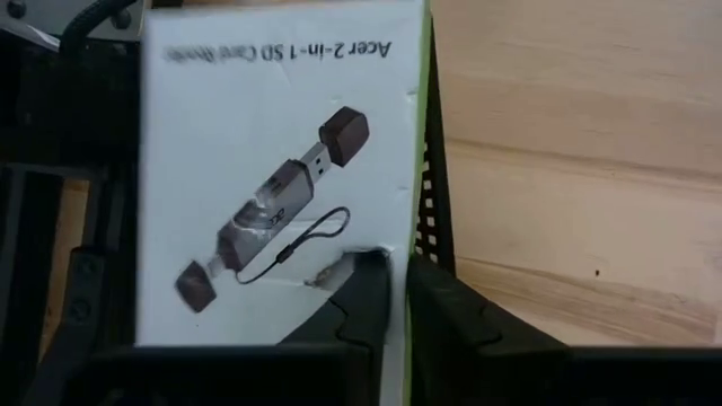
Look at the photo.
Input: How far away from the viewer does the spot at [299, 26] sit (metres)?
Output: It's 0.11 metres away.
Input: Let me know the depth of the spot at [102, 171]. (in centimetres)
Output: It's about 17 centimetres away.
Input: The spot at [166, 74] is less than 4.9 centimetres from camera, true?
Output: no
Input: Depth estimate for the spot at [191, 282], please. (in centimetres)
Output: I'd estimate 12 centimetres.
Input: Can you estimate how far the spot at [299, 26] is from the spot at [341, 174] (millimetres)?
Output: Around 47 millimetres.
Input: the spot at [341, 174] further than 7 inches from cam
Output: no
